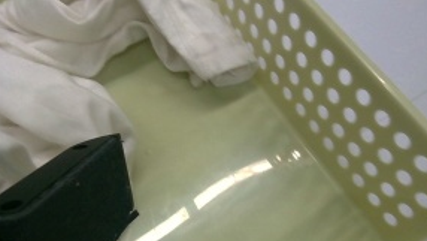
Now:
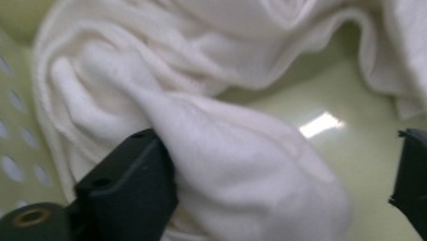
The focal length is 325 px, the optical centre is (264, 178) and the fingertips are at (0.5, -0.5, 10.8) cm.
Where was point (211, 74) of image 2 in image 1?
[48, 65]
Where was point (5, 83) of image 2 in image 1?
out of view
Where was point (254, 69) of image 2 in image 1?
[85, 65]
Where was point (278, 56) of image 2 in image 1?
[99, 55]
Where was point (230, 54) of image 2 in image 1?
[58, 51]
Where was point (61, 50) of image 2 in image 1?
out of view
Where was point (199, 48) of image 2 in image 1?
[33, 47]
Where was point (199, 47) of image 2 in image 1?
[33, 46]
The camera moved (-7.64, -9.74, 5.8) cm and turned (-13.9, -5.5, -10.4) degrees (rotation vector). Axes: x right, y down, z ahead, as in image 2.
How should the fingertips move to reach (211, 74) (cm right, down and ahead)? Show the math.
In image 1: (48, 65)
Lens distortion: small
With the camera's turn undone = (48, 65) rotated by (13.9, 5.5, 10.4) degrees = (97, -63)
Shift in y = -63 - 74 = -137 px
Pixels from centre = -63 - 178 = -241 px
Depth = (focal length * move down - pixels from centre * move ahead) / shift = (325 * (-9.74) - (-241) * 5.8) / (-137) = (-3165.5 - (-1397.8)) / (-137) = -1767.7 / (-137) = 12.9 cm
Right of the camera = (x - centre x) * depth / focal length = (211 - 264) * 12.9 / 325 = -2.1 cm
Down from the camera = (y - centre y) * depth / focal length = (74 - 178) * 12.9 / 325 = -4.1 cm
From the fingertips = (right, down, depth) - fingertips = (-2.1, -4.1, 12.9) - (0.5, -0.5, 10.8) = (-2.6, -3.6, 2.1) cm
Would the fingertips close on that exact spot? no
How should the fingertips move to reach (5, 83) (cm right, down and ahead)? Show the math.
In image 1: out of view, so can't triangulate
Depth by eye: about 12.0 cm
Right of the camera: about -9.7 cm
Down from the camera: about -3.6 cm
From the fingertips = (right, down, depth) - fingertips = (-9.7, -3.6, 12.0) - (0.5, -0.5, 10.8) = (-10.2, -3.1, 1.2) cm
Would the fingertips close on that exact spot? no
